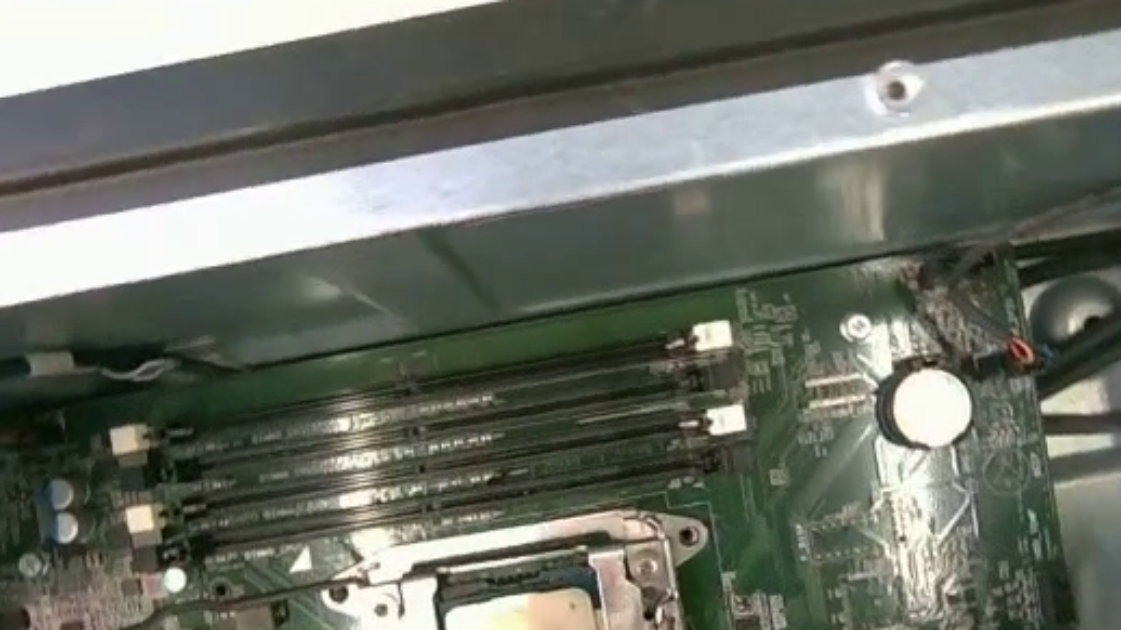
(1) What would you say the width of the coin battery at x=931, y=408 is? (in millimetres) Roughly is fine. Leave out the unit.
Solution: 24
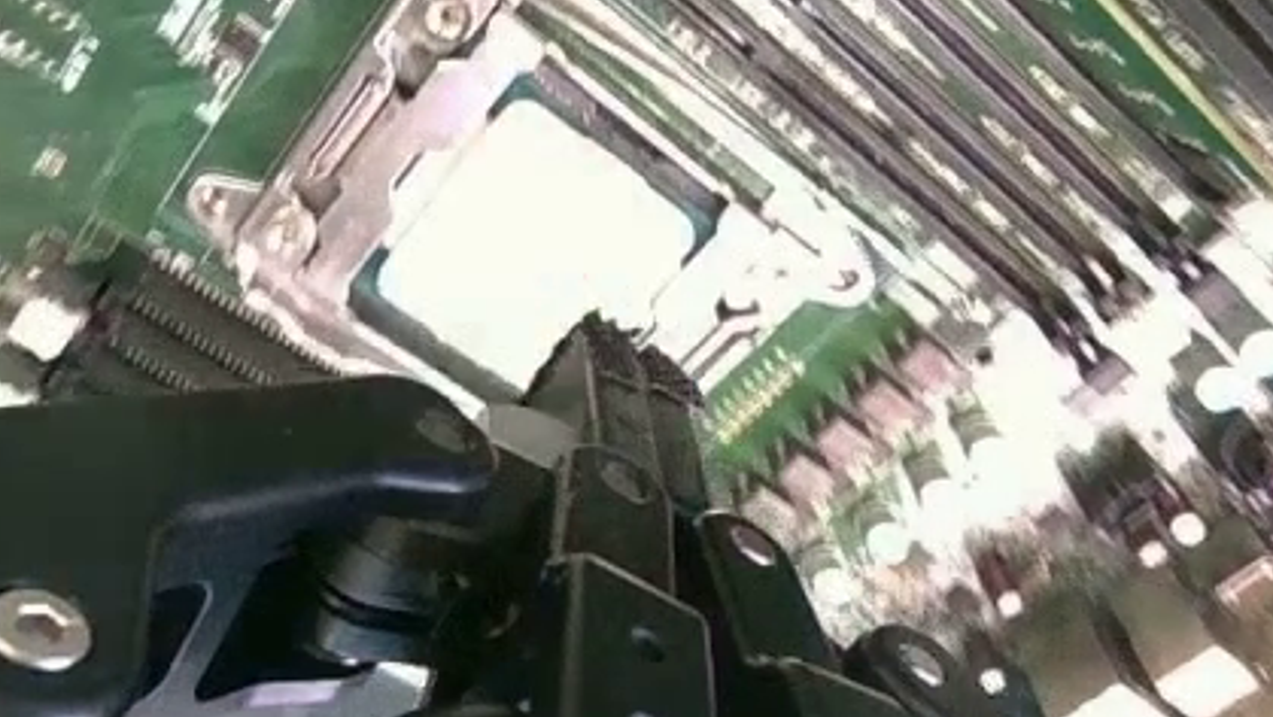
(2) What would you say the width of the cpu at x=530, y=229 is? (in millimetres) Roughly is fine. Leave out the unit.
Solution: 37
